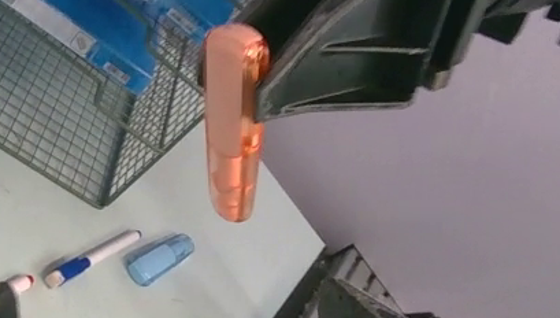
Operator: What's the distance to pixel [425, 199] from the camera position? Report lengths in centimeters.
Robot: 74.9 centimeters
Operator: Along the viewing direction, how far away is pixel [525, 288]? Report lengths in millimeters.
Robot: 741 millimeters
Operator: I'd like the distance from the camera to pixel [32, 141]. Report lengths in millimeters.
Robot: 463 millimeters
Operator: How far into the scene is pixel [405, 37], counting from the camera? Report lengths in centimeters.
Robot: 25.5 centimeters
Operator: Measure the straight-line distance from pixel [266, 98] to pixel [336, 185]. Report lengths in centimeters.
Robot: 56.9 centimeters
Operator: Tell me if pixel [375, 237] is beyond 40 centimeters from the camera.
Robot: Yep
